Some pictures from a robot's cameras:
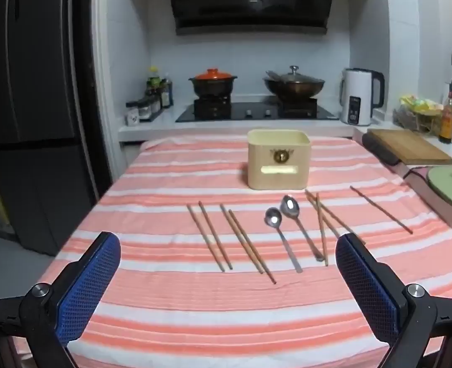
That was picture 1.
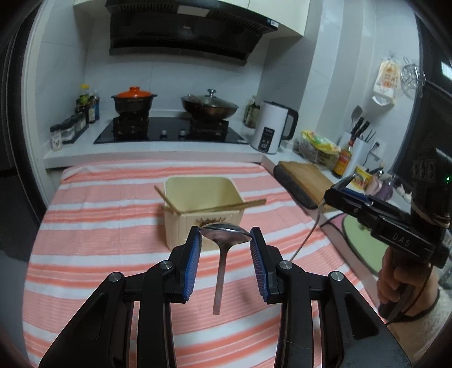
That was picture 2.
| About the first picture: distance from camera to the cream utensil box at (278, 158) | 634 mm. |
